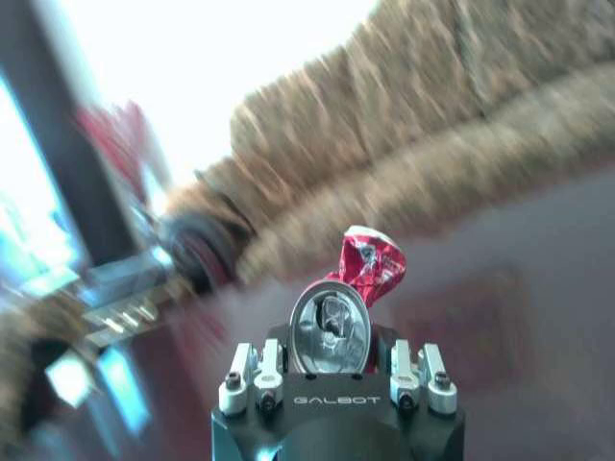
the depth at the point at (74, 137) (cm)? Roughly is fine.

It's 217 cm away.

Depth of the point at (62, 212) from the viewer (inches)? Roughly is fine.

It's roughly 79 in from the lens.

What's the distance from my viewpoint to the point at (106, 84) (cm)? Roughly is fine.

About 217 cm.

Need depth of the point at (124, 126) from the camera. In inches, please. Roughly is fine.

The camera is 84 in from the point at (124, 126).

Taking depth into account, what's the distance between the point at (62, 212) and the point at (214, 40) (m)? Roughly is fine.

About 1.29 m apart.

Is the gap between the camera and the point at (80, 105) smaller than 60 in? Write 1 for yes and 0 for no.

0

